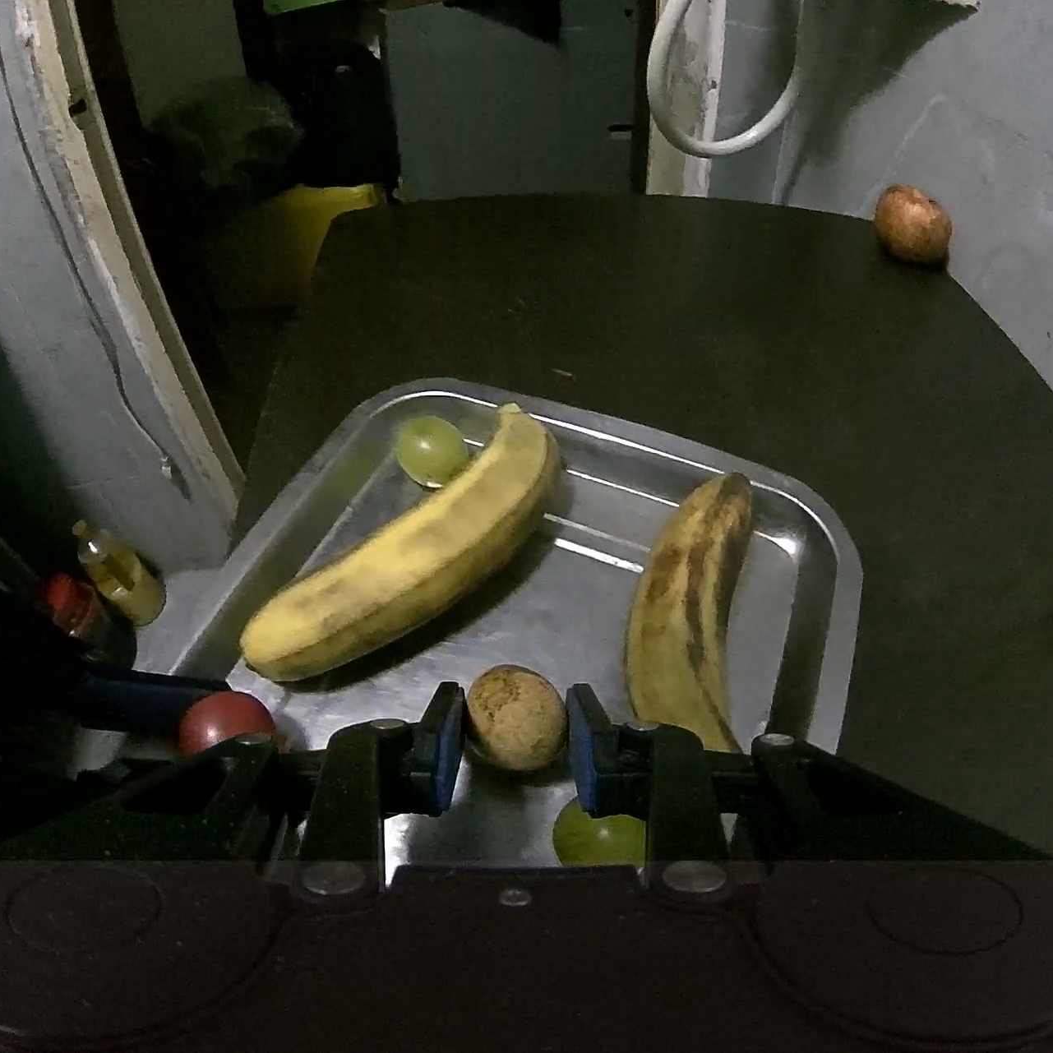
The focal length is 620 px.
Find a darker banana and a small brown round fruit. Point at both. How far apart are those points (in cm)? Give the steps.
Darker banana: pixel (688, 610), depth ≈ 16.8 cm
Small brown round fruit: pixel (516, 719), depth ≈ 13.6 cm
Gap across the image ≈ 5.3 cm
Depth gap = 16.8 - 13.6 = 3.2 cm
Distance = √(gap across the image² + depth gap²) = √(5.3² + 3.2²) = 6.2 cm
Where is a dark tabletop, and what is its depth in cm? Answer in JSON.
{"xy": [919, 478], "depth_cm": 23.8}
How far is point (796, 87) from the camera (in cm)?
43.9
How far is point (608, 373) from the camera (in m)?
0.28
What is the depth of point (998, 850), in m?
0.05
